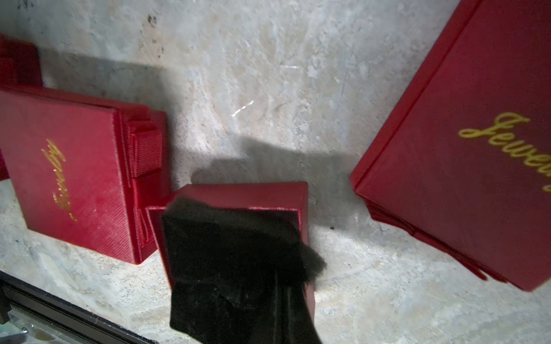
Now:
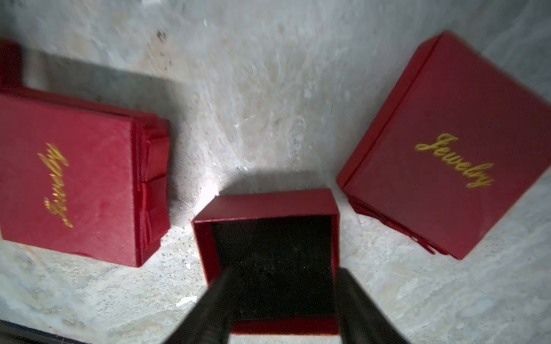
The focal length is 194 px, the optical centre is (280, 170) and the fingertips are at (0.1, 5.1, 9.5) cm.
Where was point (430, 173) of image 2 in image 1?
[482, 171]
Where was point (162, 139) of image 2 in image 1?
[151, 132]
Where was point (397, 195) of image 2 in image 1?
[432, 199]
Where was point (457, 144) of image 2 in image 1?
[527, 129]
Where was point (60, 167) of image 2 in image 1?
[59, 162]
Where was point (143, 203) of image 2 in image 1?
[135, 199]
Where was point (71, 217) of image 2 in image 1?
[74, 211]
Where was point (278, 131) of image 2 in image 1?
[279, 119]
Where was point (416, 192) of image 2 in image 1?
[460, 196]
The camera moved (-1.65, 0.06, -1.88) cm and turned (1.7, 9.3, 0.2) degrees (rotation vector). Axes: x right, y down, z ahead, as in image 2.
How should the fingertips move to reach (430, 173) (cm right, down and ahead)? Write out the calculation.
Match in image 1: (482, 171)
Lens distortion: small
Corrected for the turn = (482, 171) rotated by (-1.7, -9.3, -0.2) degrees = (426, 176)
Shift in x = 426 − 430 = -4 px, too small to triangulate
Depth by eye ≈ 10.4 cm
Right of the camera = (x − centre x) × depth ÷ focal length = (430 − 280) × 10.4 ÷ 194 = 8.0 cm
Down from the camera = (y − centre y) × depth ÷ focal length = (173 − 170) × 10.4 ÷ 194 = 0.2 cm
Offset = (right, down, depth) − fingertips = (8.0, 0.2, 10.4) − (0.1, 5.1, 9.5) = (7.9, -4.9, 0.9) cm
Between the fingers? no
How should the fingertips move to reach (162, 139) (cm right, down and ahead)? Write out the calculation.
Match in image 1: (151, 132)
Lens distortion: small
Corrected for the turn = (151, 132) rotated by (-1.7, -9.3, -0.2) degrees = (100, 134)
Shift in x = 100 − 162 = -62 px
Pixels from centre = 100 − 280 = -180 px
Depth = (focal length × move right − pixels from centre × move ahead) ÷ shift = (194 × (-1.65) − (-180) × (-1.88)) ÷ (-62) = (-320.1 − 338.4) ÷ (-62) = -658.5 ÷ (-62) = 10.6 cm
Right of the camera = (x − centre x) × depth ÷ focal length = (162 − 280) × 10.6 ÷ 194 = -6.4 cm
Down from the camera = (y − centre y) × depth ÷ focal length = (139 − 170) × 10.6 ÷ 194 = -1.7 cm
Offset = (right, down, depth) − fingertips = (-6.4, -1.7, 10.6) − (0.1, 5.1, 9.5) = (-6.5, -6.8, 1.1) cm
Between the fingers? no
